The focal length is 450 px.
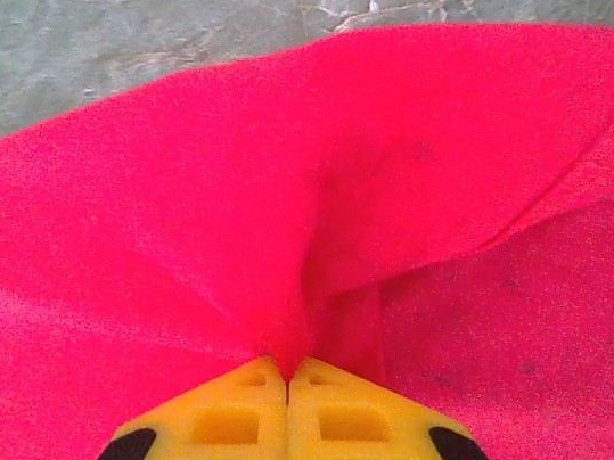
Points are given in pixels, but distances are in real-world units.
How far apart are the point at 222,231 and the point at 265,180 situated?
1.5 centimetres

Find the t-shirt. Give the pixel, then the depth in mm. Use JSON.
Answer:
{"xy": [262, 204], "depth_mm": 97}

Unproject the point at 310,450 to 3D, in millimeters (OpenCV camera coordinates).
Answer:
(0, 29, 60)

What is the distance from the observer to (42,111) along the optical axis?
0.365 ft

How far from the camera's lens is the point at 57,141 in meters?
0.104

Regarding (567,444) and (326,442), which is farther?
(567,444)

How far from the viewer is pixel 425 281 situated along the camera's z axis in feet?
0.318

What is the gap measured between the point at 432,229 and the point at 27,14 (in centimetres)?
11.2

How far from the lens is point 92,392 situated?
11.1 cm

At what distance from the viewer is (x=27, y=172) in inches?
4.14

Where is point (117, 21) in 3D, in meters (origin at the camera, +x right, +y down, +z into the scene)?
(-0.046, -0.051, 0.104)

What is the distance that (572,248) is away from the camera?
9.3 centimetres

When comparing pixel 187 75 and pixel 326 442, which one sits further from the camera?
pixel 187 75

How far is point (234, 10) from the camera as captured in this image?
10.0cm

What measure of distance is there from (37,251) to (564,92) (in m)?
0.125

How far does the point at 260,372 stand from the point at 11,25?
10.7cm

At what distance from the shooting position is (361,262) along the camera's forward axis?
0.319ft
